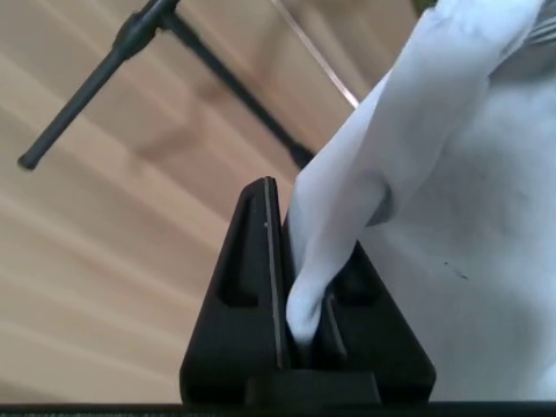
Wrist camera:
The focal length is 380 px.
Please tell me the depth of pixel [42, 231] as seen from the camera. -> 731 mm
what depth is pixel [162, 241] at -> 818 mm
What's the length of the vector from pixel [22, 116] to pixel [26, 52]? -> 107 mm
